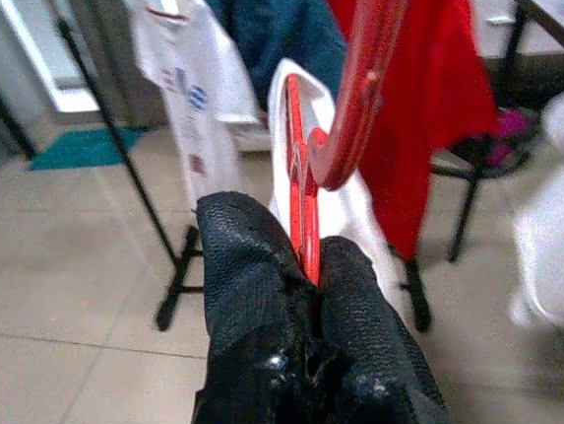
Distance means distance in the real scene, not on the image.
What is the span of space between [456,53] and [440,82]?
4.1cm

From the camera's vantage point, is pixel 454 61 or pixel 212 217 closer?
pixel 212 217

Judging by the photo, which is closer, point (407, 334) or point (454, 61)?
point (407, 334)

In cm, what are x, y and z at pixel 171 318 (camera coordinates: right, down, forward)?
(-28.5, 27.5, 101.7)

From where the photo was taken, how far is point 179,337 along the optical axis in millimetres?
975

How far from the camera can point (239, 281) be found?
7.5 cm

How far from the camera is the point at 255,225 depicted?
0.083 meters

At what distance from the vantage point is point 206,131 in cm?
75.1

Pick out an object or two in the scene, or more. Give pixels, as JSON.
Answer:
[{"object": "red hanger", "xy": [348, 127]}]

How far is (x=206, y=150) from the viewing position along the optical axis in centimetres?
78.8

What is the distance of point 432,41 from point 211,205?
57.1cm

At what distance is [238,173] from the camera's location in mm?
765

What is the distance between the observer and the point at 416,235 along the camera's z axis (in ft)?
2.619

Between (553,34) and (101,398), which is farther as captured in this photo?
(101,398)

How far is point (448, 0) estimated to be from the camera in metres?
0.528

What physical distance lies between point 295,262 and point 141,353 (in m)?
1.005

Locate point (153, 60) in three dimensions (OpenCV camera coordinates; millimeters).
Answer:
(-269, -314, 821)

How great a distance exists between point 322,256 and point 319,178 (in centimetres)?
2.4
